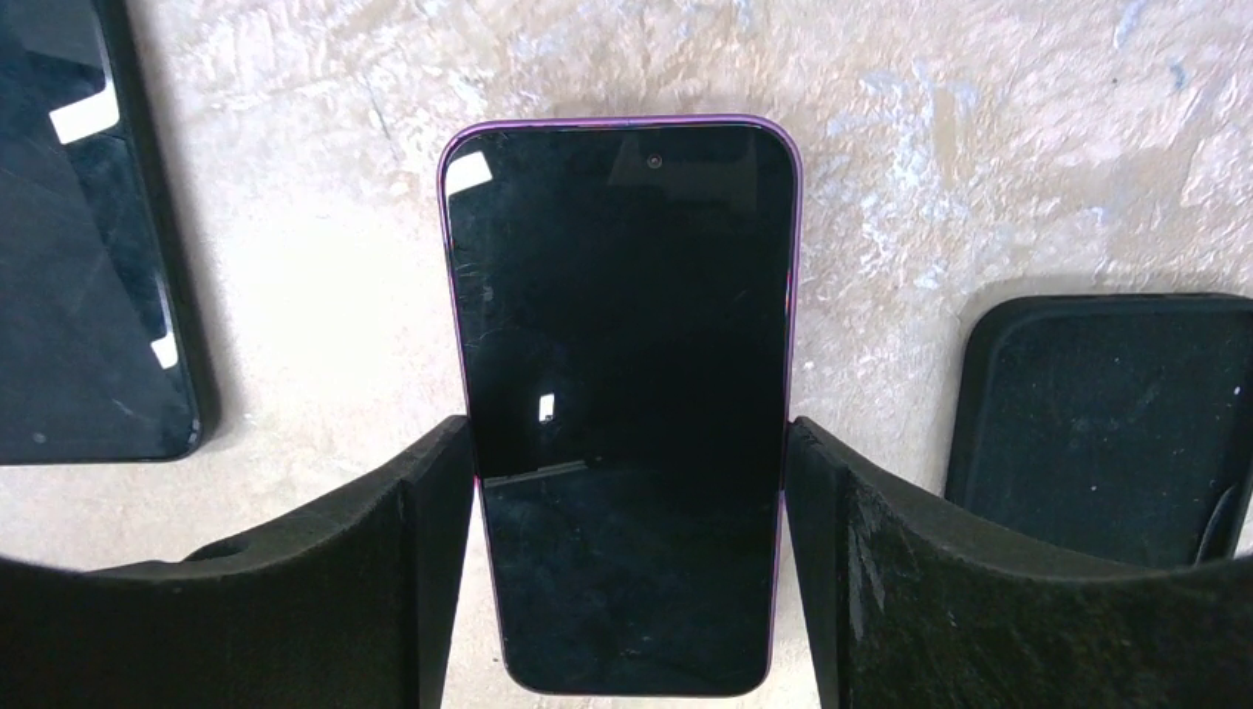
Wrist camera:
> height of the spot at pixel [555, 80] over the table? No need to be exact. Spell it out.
zero centimetres
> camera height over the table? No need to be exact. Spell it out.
sixteen centimetres
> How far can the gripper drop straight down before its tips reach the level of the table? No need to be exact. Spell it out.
two centimetres
